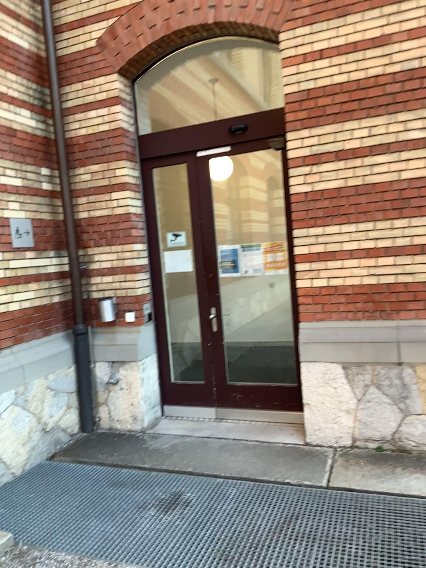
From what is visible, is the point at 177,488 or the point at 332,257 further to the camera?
the point at 332,257

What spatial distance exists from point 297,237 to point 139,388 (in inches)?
82.7

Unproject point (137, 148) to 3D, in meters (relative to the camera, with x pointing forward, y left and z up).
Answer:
(4.55, 0.72, 1.25)

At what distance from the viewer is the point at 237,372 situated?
4.50m

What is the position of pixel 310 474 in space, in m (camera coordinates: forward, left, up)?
(3.35, -0.70, -1.40)

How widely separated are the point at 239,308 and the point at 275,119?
172 centimetres

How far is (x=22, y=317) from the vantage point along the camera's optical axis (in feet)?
13.3

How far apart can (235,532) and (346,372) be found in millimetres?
1521

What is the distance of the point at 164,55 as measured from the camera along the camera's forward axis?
4316mm

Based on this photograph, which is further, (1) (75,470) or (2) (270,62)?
(2) (270,62)

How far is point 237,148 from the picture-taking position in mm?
4273

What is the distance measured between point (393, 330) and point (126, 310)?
7.85ft

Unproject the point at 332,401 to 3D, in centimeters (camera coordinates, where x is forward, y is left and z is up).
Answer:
(378, -97, -99)

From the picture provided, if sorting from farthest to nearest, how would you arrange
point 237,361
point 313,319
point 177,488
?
1. point 237,361
2. point 313,319
3. point 177,488

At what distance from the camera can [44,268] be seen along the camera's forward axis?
4359mm

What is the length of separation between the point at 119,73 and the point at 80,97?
47 centimetres

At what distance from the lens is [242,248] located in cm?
441

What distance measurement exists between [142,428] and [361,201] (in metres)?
2.83

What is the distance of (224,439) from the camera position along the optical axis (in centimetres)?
405

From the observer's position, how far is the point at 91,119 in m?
4.45

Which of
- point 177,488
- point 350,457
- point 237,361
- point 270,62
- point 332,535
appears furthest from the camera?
point 270,62

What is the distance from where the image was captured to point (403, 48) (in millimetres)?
3463
